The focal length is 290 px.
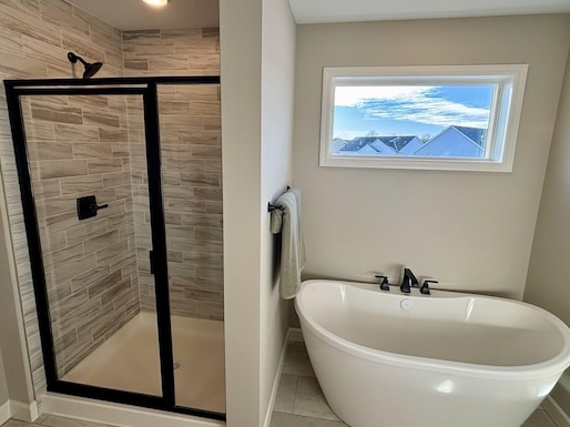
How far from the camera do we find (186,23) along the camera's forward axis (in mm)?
1998

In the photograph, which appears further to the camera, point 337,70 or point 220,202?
point 220,202

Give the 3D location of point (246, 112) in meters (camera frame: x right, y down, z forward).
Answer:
(-0.16, -0.42, 1.18)

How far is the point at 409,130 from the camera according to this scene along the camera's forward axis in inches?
81.1

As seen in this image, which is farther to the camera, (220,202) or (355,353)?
(220,202)

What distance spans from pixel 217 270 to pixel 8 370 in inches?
51.5

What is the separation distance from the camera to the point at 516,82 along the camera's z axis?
1.78 metres

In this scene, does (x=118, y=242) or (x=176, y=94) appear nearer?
(x=176, y=94)

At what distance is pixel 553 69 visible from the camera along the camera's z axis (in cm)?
173

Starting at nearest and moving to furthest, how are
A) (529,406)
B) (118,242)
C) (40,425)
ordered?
(529,406) → (40,425) → (118,242)

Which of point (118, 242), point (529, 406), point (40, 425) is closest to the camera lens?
point (529, 406)

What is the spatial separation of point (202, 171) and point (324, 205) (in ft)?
3.27

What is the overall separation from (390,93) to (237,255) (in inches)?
63.2

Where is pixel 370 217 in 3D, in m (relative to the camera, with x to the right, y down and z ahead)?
(0.65, 0.03, 2.16)

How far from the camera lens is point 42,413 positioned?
182 cm

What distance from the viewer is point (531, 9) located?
1618 mm

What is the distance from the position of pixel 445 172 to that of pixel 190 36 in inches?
83.5

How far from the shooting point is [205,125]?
2.18 meters

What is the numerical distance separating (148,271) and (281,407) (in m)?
1.46

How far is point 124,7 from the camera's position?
1.76 m

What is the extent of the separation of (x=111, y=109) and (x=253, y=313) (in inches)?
64.4

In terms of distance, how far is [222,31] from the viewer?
3.69ft

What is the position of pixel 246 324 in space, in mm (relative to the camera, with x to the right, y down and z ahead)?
(-179, 519, 1403)
